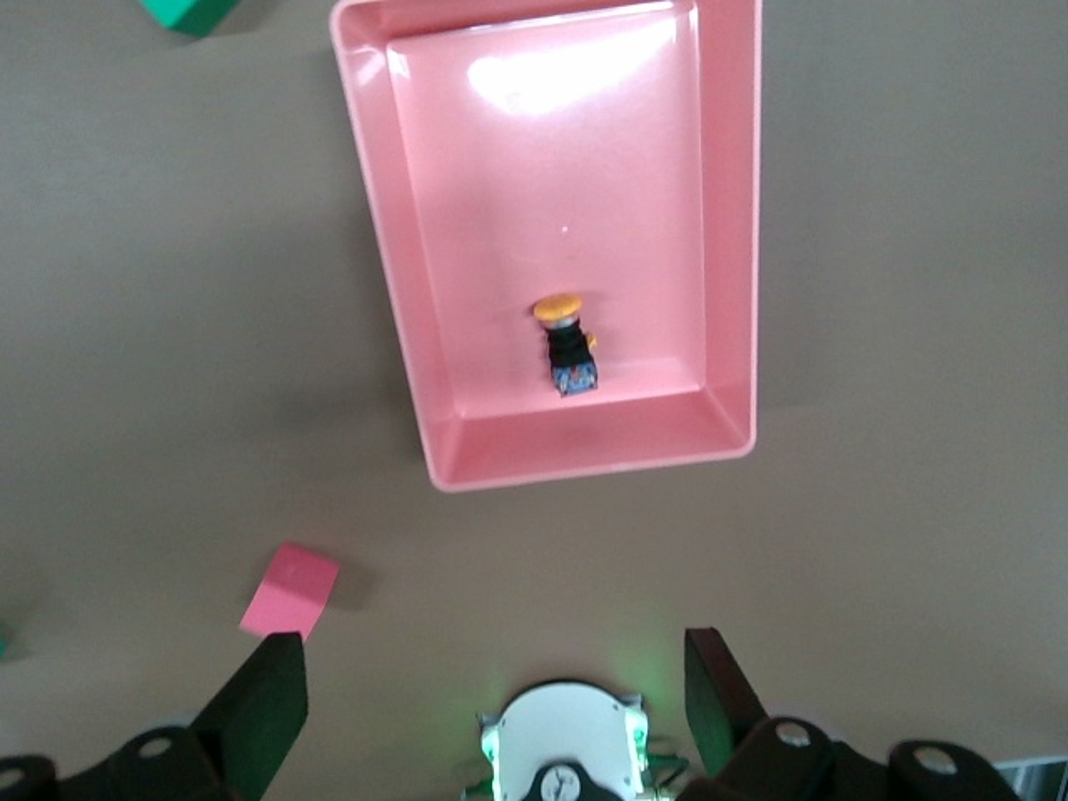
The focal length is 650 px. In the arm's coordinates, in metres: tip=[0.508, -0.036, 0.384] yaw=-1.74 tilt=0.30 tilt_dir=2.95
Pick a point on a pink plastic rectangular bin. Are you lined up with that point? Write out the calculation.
Pink plastic rectangular bin: pixel (558, 146)
Spot straight below the gripper: (521, 281)
Error right in the image: about 0.028 m
Error up in the image: about 0.101 m
Image right, in the arm's axes = (cos(yaw), sin(yaw)) = (cos(-1.74), sin(-1.74)) = (-0.168, -0.986)
Image up, in the arm's axes = (-sin(yaw), cos(yaw)) = (0.986, -0.168)
Move = error right * image right + error up * image up = 0.028 * (-0.168, -0.986) + 0.101 * (0.986, -0.168) = (0.095, -0.045) m
Goal = tip + move = (0.508, -0.036) + (0.095, -0.045) = (0.603, -0.081) m
Distance to move = sqrt(0.095^2 + (-0.045)^2) = 0.105 m
Lined up (within 0.02 m)? 0.105 >= 0.02, so no
